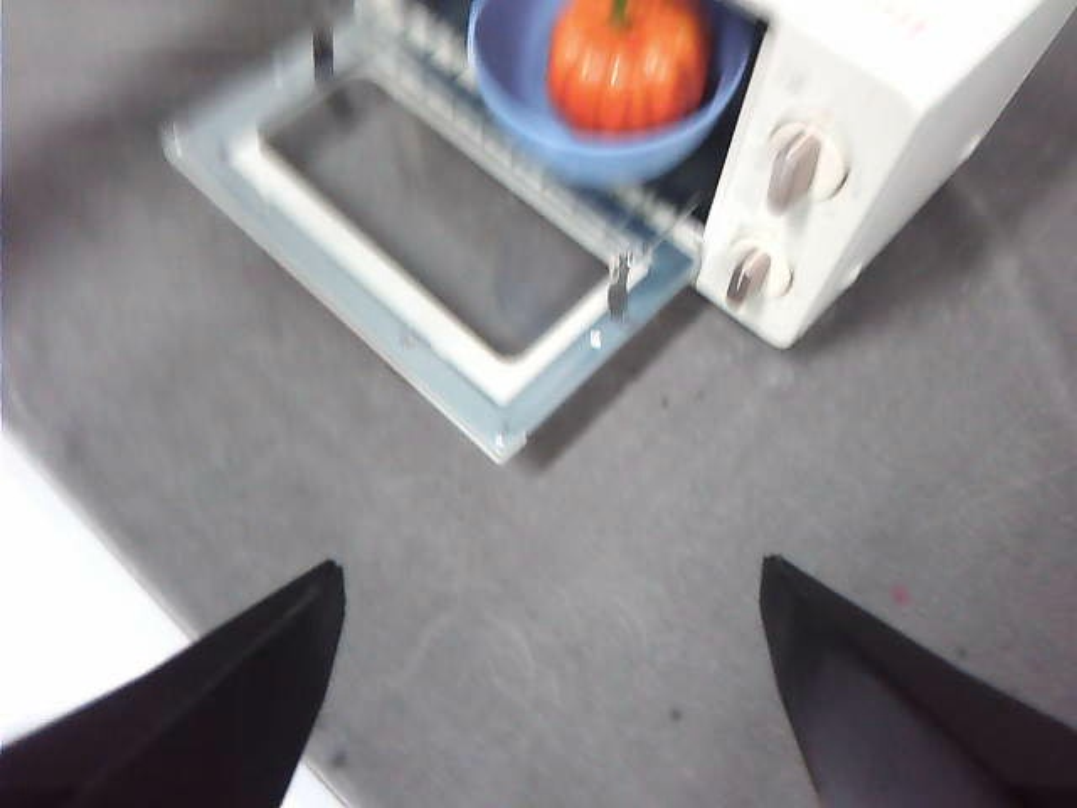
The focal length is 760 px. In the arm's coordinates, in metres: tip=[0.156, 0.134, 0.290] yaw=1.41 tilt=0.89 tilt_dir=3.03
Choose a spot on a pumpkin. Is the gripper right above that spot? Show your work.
Pumpkin: at (626, 63)
Spot straight below the gripper: (574, 747)
Gap right in the image ≈ 0.027 m
Gap up in the image ≈ 0.278 m
Image right, in the arm's axes = (cos(yaw), sin(yaw)) = (cos(1.41), sin(1.41)) = (0.160, 0.987)
Image up, in the arm's axes = (-sin(yaw), cos(yaw)) = (-0.987, 0.160)
Move = gap right × image right + gap up × image up = 0.027 × (0.160, 0.987) + 0.278 × (-0.987, 0.160) = (-0.270, 0.071) m
New position = tip + move = (0.156, 0.134) + (-0.270, 0.071) = (-0.114, 0.205) m
Length of the move = √((-0.270)² + 0.071²) = 0.279 m
Lined up (within 0.02 m)? 0.279 ≥ 0.02, so no
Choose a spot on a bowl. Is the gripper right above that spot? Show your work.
Bowl: at (588, 162)
Spot straight below the gripper: (574, 747)
Gap right in the image ≈ 0.008 m
Gap up in the image ≈ 0.243 m
Image right, in the arm's axes = (cos(yaw), sin(yaw)) = (cos(1.41), sin(1.41)) = (0.160, 0.987)
Image up, in the arm's axes = (-sin(yaw), cos(yaw)) = (-0.987, 0.160)
Move = gap right × image right + gap up × image up = 0.008 × (0.160, 0.987) + 0.243 × (-0.987, 0.160) = (-0.239, 0.047) m
New position = tip + move = (0.156, 0.134) + (-0.239, 0.047) = (-0.083, 0.181) m
Length of the move = √((-0.239)² + 0.047²) = 0.244 m
Lined up (within 0.02 m)? 0.244 ≥ 0.02, so no
